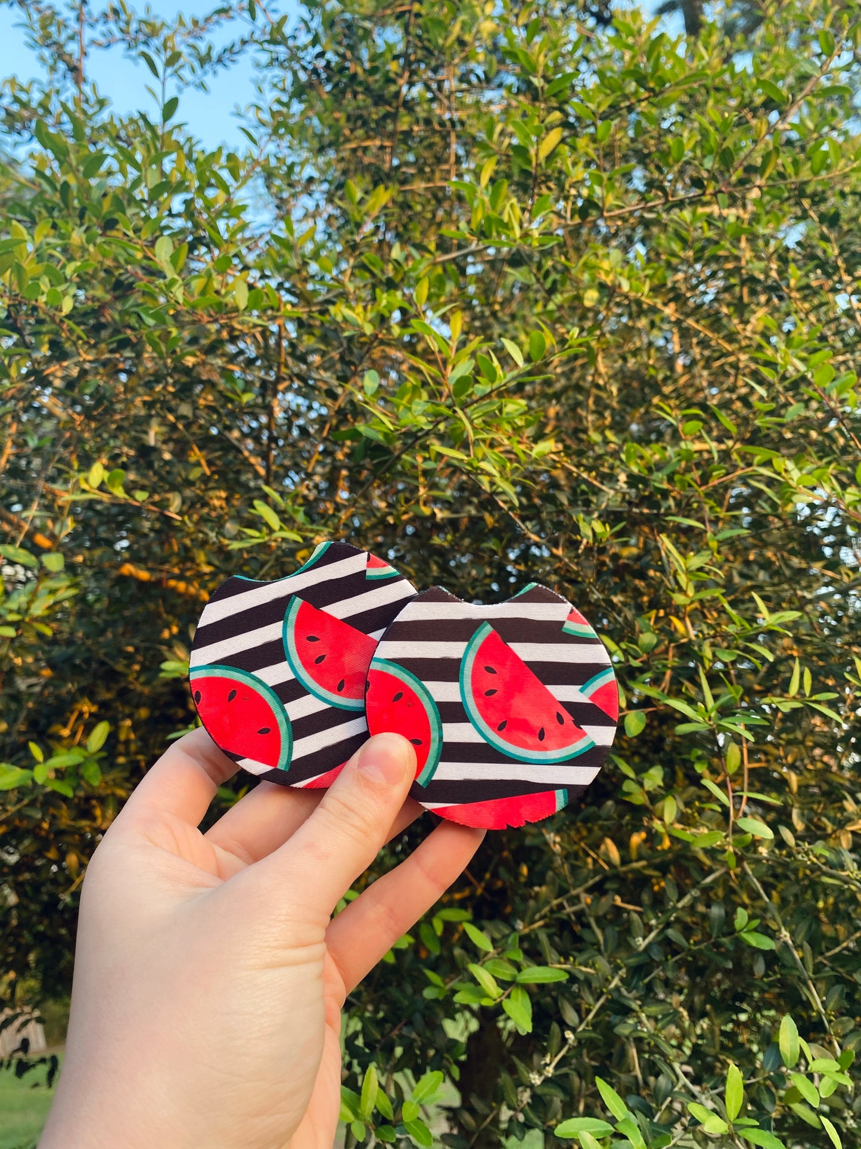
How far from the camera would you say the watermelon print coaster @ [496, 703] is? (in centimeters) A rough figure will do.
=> About 23 cm from the camera.
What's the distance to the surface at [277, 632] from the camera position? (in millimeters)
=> It's 236 mm away.
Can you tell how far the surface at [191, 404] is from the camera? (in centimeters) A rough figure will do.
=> The surface at [191, 404] sits about 32 cm away.
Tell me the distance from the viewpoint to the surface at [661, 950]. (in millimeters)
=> Close to 246 mm.
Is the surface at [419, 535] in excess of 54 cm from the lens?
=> no
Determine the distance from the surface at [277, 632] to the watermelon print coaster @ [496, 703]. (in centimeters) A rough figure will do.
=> Estimated: 6 cm.
